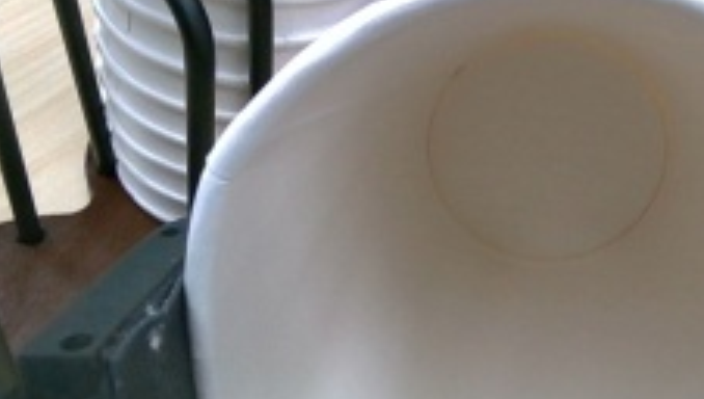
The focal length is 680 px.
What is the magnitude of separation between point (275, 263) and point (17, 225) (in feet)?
0.577

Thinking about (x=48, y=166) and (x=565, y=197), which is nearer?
(x=565, y=197)

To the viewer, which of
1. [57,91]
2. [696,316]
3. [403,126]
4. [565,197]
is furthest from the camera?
[57,91]

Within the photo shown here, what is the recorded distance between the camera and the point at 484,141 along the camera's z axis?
0.139 m

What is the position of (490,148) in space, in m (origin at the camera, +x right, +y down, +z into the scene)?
(0.029, -0.011, 0.139)

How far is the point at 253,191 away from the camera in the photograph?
7.9cm

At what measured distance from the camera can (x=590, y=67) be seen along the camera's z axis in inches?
4.77

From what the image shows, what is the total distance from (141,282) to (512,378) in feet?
0.215

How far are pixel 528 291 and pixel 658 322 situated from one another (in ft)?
0.105

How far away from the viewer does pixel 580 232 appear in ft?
0.465

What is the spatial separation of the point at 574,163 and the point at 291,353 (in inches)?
2.90

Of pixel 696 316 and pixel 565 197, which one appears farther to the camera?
pixel 565 197

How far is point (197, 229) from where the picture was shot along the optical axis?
0.247 feet

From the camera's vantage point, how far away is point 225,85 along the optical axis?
201mm

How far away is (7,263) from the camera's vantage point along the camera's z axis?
232mm

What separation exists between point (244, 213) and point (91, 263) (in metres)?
0.174

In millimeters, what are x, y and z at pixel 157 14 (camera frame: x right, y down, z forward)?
(-52, -50, 192)

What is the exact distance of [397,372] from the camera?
0.351 feet

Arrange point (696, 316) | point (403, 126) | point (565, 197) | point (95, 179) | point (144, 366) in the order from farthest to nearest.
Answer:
point (95, 179) > point (565, 197) > point (403, 126) > point (696, 316) > point (144, 366)

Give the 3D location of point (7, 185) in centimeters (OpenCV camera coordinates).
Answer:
(-10.3, -0.4, 22.0)

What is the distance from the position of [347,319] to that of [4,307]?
0.158m

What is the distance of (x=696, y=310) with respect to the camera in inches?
3.88

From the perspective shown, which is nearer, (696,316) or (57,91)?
(696,316)
